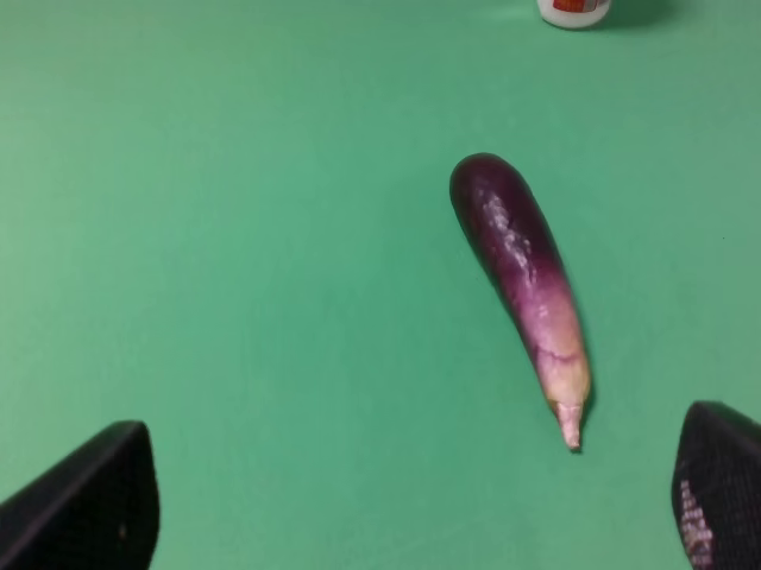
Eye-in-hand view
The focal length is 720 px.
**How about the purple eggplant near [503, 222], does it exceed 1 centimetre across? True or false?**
true

